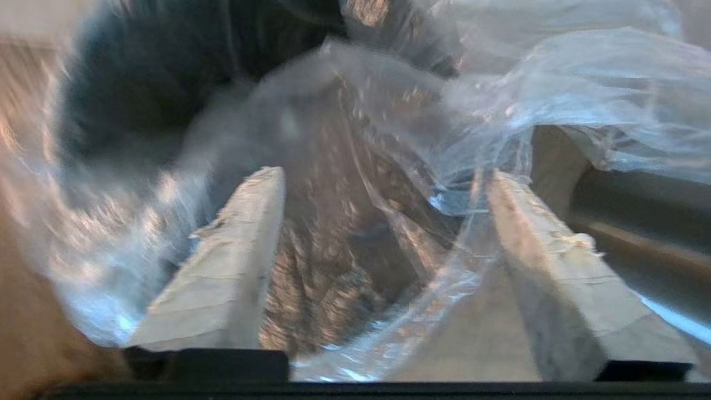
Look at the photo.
- Along the viewing direction, how far away is the surface at (602, 205)?
A. 0.460 m
B. 0.921 m
C. 1.844 m
- A.
- Guess how far the surface at (686, 278) is from the lens.
A. 0.362 m
B. 0.707 m
C. 0.186 m
D. 1.378 m
- A.
- Is the surface at (627, 246) more distant from the camera than 0.9 m?
A. No
B. Yes
- A.
- Check: the surface at (600, 193) nearer than 0.2 m to camera?
A. No
B. Yes
- A.
- Give the 3D distance separating the surface at (686, 278) and the surface at (627, 246).
A. 0.397 m
B. 0.115 m
C. 0.061 m
D. 0.213 m
- C.
